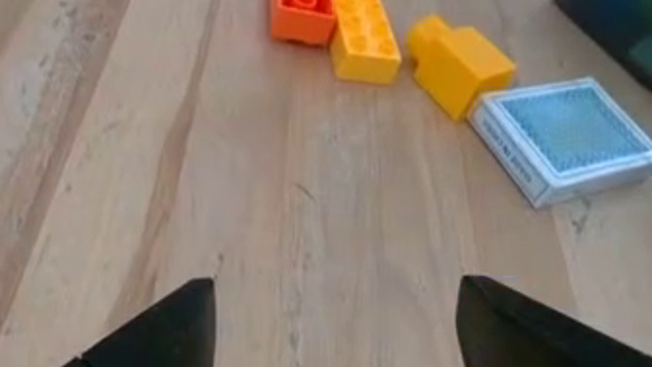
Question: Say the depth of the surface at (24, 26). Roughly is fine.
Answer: 30cm.

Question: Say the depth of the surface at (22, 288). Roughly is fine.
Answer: 22cm.

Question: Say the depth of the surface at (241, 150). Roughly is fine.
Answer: 29cm.

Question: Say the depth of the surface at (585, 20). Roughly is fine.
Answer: 46cm.

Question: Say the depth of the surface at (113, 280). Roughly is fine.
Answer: 23cm.

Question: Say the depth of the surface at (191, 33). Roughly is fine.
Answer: 33cm.

